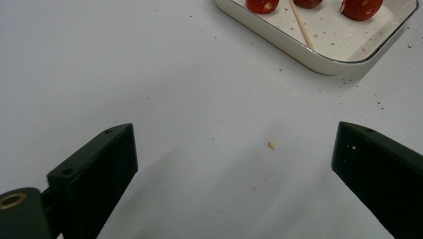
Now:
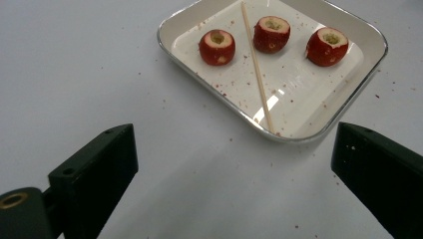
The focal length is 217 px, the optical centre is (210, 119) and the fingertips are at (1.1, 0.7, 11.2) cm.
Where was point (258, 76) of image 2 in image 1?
[300, 24]
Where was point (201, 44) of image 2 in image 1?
out of view
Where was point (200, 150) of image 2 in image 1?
[253, 76]
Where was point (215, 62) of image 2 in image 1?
[262, 9]
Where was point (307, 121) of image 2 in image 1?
[348, 58]
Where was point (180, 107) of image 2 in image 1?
[231, 43]
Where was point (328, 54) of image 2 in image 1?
[365, 5]
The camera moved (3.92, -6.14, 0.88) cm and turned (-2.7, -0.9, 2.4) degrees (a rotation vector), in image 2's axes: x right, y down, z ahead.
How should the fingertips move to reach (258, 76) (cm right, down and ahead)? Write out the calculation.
Match in image 1: (300, 24)
Lens distortion: small
With the camera's turn undone = (300, 24) rotated by (2.7, 0.9, -2.4) degrees = (302, 7)
Disparity in y = 7 - 76 = -69 px
Pixels from centre = 7 - 119 = -112 px
Depth = (focal length * move down - pixels from centre * move ahead) / disparity = (217 * (-6.14) - (-112) * 0.88) / (-69) = (-1332.38 - (-98.56)) / (-69) = -1233.82 / (-69) = 17.9 cm
Right of the camera = (x - centre x) * depth / focal length = (258 - 210) * 17.9 / 217 = 4.0 cm
Down from the camera = (y - centre y) * depth / focal length = (76 - 119) * 17.9 / 217 = -3.5 cm
Offset = (right, down, depth) - fingertips = (4.0, -3.5, 17.9) - (1.1, 0.7, 11.2) = (2.9, -4.2, 6.7) cm
Would closing now pinch that exact spot? no
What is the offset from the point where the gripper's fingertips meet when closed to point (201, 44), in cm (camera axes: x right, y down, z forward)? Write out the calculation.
Match in image 1: out of view, so can't triangulate
Depth ~ 16.8 cm
Right of the camera = (x - centre x) * depth / focal length = (201 - 210) * 16.8 / 217 = -0.7 cm
Down from the camera = (y - centre y) * depth / focal length = (44 - 119) * 16.8 / 217 = -5.8 cm
Offset = (right, down, depth) - fingertips = (-0.7, -5.8, 16.8) - (1.1, 0.7, 11.2) = (-1.8, -6.5, 5.6) cm
Would closing now pinch that exact spot? no
